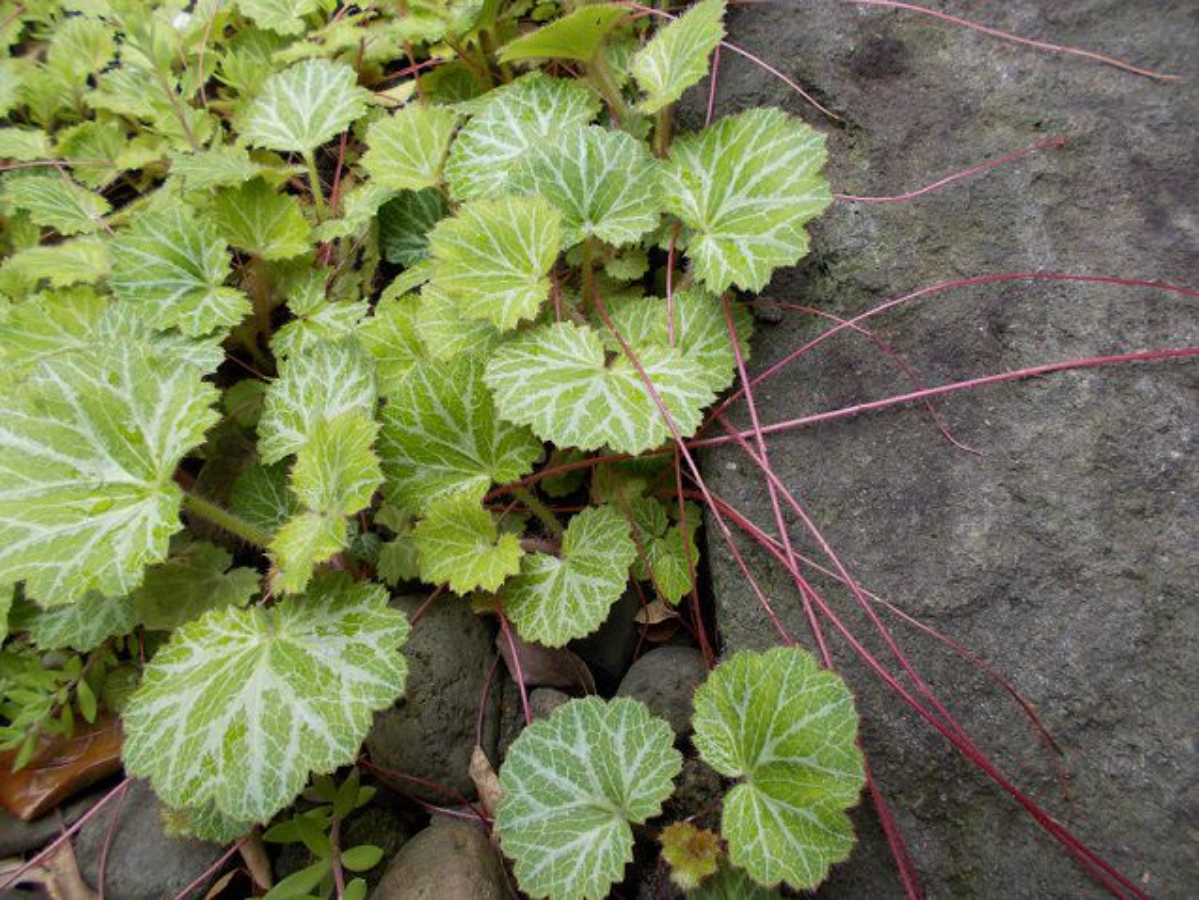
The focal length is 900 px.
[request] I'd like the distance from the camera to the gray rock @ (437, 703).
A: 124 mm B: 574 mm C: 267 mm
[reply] C
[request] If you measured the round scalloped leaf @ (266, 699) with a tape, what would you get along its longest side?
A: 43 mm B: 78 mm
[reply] B
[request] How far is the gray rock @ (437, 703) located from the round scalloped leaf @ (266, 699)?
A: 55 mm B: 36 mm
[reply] A
